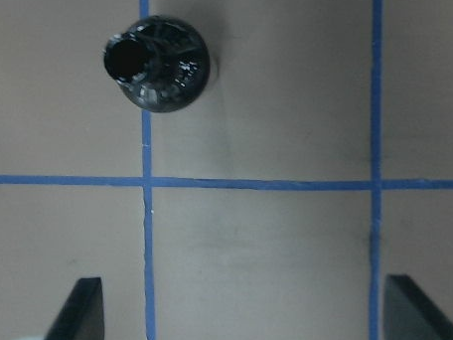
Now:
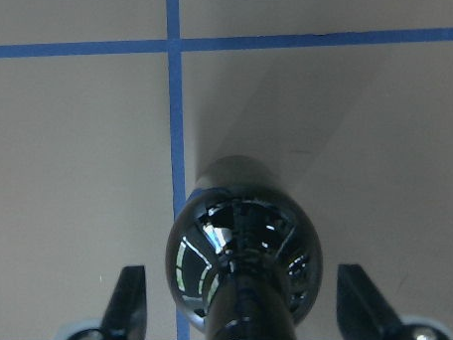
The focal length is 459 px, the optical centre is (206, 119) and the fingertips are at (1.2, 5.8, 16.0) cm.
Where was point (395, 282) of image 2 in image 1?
[303, 136]
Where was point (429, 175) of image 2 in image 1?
[329, 55]
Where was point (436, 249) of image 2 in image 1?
[333, 111]
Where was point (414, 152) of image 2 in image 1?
[319, 38]
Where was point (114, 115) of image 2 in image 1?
[99, 7]
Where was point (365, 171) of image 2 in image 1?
[281, 52]
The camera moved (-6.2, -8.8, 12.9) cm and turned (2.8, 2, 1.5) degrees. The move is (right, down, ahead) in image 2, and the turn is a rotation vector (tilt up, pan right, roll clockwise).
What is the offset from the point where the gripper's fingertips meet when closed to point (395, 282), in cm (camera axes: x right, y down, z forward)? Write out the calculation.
Same point in image 1: (303, 136)
Lens distortion: small
Corrected for the turn = (303, 136) rotated by (-2.8, -2, -1.5) degrees = (287, 156)
Disparity in y = 156 - 282 = -126 px
Pixels from centre = 156 - 119 = 37 px
Depth = (focal length * move down - pixels from centre * move ahead) / disparity = (459 * (-8.8) - 37 * 12.9) / (-126) = (-4039.2 - 477.3) / (-126) = -4516.5 / (-126) = 35.8 cm
Right of the camera = (x - centre x) * depth / focal length = (395 - 206) * 35.8 / 459 = 14.7 cm
Down from the camera = (y - centre y) * depth / focal length = (282 - 119) * 35.8 / 459 = 12.7 cm
From the fingertips = (right, down, depth) - fingertips = (14.7, 12.7, 35.8) - (1.2, 5.8, 16.0) = (13.5, 6.9, 19.8) cm
Between the fingers? no
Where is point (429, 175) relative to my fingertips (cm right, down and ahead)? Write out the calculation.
Same point in image 1: (329, 55)
Lens distortion: small
Corrected for the turn = (329, 55) rotated by (-2.8, -2, -1.5) degrees = (310, 75)
Disparity in x = 310 - 429 = -119 px
Pixels from centre = 310 - 206 = 104 px
Depth = (focal length * move right - pixels from centre * move ahead) / disparity = (459 * (-6.2) - 104 * 12.9) / (-119) = (-2845.8 - 1341.6) / (-119) = -4187.4 / (-119) = 35.2 cm
Right of the camera = (x - centre x) * depth / focal length = (429 - 206) * 35.2 / 459 = 17.1 cm
Down from the camera = (y - centre y) * depth / focal length = (175 - 119) * 35.2 / 459 = 4.3 cm
From the fingertips = (right, down, depth) - fingertips = (17.1, 4.3, 35.2) - (1.2, 5.8, 16.0) = (15.9, -1.5, 19.2) cm
Between the fingers? no
